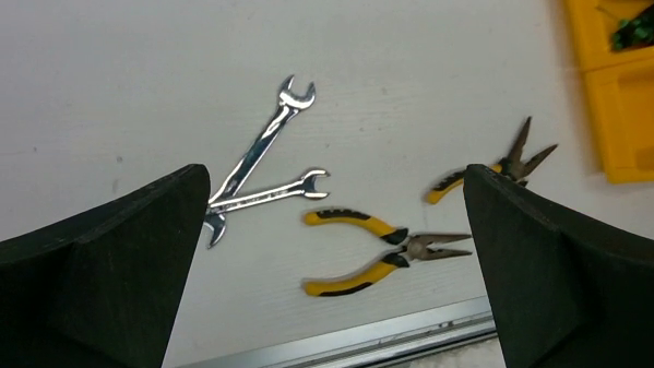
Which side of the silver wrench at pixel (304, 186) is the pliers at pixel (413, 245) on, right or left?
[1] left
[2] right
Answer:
2
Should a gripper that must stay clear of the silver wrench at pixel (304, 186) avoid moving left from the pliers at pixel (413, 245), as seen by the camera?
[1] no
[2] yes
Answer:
2
